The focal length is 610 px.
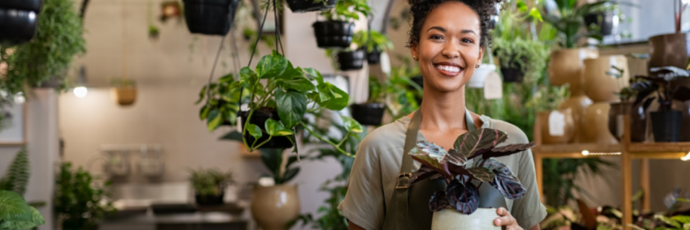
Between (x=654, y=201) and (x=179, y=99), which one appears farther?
(x=179, y=99)

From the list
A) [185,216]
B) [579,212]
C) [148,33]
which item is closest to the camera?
[579,212]

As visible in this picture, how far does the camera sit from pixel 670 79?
1950 mm

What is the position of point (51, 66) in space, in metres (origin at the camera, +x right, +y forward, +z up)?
(-1.64, 3.41, 0.27)

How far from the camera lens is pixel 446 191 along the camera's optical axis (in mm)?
1025

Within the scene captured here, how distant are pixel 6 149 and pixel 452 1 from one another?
4025 millimetres

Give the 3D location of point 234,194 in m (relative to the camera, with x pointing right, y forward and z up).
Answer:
(-1.24, 6.82, -0.90)

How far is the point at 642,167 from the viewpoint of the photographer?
2899 millimetres

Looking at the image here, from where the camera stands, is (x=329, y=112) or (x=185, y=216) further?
(x=185, y=216)

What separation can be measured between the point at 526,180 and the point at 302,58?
306 centimetres

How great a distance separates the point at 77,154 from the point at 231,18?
5672 mm

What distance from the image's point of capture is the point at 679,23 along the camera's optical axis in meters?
2.12

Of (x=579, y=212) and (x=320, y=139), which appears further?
(x=579, y=212)

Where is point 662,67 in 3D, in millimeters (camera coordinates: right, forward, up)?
(1065, 2043, 159)

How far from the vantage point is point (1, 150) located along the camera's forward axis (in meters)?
4.24

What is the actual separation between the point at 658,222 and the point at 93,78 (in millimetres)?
6213

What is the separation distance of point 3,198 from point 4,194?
0.01 meters

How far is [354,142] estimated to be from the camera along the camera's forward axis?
3.36 m

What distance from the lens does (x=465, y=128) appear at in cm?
125

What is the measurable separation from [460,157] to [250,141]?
0.84 meters

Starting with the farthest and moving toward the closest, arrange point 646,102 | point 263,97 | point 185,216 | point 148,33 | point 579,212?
point 148,33, point 185,216, point 579,212, point 646,102, point 263,97

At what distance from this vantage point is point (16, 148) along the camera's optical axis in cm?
427

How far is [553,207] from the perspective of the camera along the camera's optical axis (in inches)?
131
